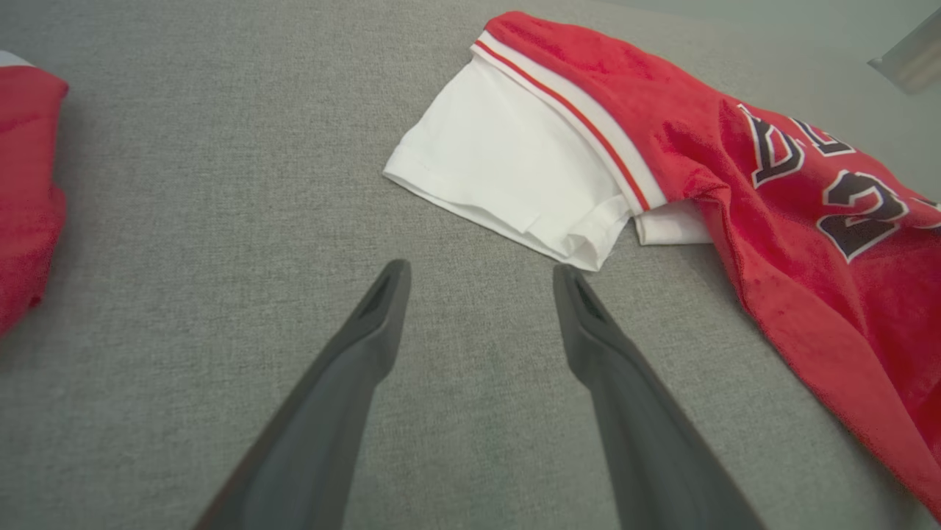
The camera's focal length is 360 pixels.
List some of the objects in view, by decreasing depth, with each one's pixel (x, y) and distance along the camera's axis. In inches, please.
- red jersey: [836, 260], 8.0 in
- white cloth: [487, 151], 7.6 in

